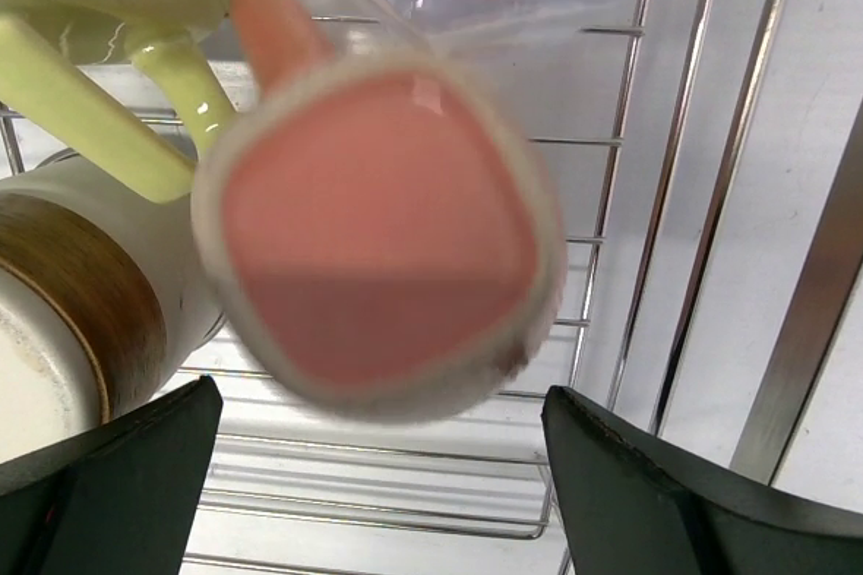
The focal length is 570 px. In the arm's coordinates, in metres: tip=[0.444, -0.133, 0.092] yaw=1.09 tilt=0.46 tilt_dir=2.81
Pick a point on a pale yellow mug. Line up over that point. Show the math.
Pale yellow mug: at (16, 31)
Going straight down, the gripper lands at: (405, 288)
Offset right in the image: about -0.053 m
Offset up in the image: about 0.083 m
Image right, in the arm's axes = (cos(yaw), sin(yaw)) = (cos(1.09), sin(1.09)) = (0.462, 0.887)
Image up, in the arm's axes = (-sin(yaw), cos(yaw)) = (-0.887, 0.462)
Move = offset right * image right + offset up * image up = -0.053 * (0.462, 0.887) + 0.083 * (-0.887, 0.462) = (-0.098, -0.009) m
New position = tip + move = (0.444, -0.133) + (-0.098, -0.009) = (0.346, -0.142) m
Length of the move = sqrt((-0.098)^2 + (-0.009)^2) = 0.098 m
Lined up before moving (within 0.02 m)? 0.098 >= 0.02, so no
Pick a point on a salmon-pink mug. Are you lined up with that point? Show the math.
Salmon-pink mug: at (378, 217)
Going straight down, the gripper lands at: (405, 288)
Offset right in the image: about 0.003 m
Offset up in the image: about 0.053 m
Image right, in the arm's axes = (cos(yaw), sin(yaw)) = (cos(1.09), sin(1.09)) = (0.462, 0.887)
Image up, in the arm's axes = (-sin(yaw), cos(yaw)) = (-0.887, 0.462)
Move = offset right * image right + offset up * image up = 0.003 * (0.462, 0.887) + 0.053 * (-0.887, 0.462) = (-0.046, 0.027) m
New position = tip + move = (0.444, -0.133) + (-0.046, 0.027) = (0.398, -0.106) m
Length of the move = sqrt((-0.046)^2 + 0.027^2) = 0.053 m
Lined up (within 0.02 m)? 0.053 >= 0.02, so no
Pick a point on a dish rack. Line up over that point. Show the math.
Dish rack: at (458, 492)
Going straight down, the gripper lands at: (405, 288)
Offset right in the image: about 0.025 m
Offset up in the image: about -0.101 m
Image right, in the arm's axes = (cos(yaw), sin(yaw)) = (cos(1.09), sin(1.09)) = (0.462, 0.887)
Image up, in the arm's axes = (-sin(yaw), cos(yaw)) = (-0.887, 0.462)
Move = offset right * image right + offset up * image up = 0.025 * (0.462, 0.887) + (-0.101) * (-0.887, 0.462) = (0.101, -0.024) m
New position = tip + move = (0.444, -0.133) + (0.101, -0.024) = (0.545, -0.157) m
Length of the move = sqrt(0.101^2 + (-0.024)^2) = 0.104 m
Lined up before moving (within 0.02 m)? 0.104 >= 0.02, so no
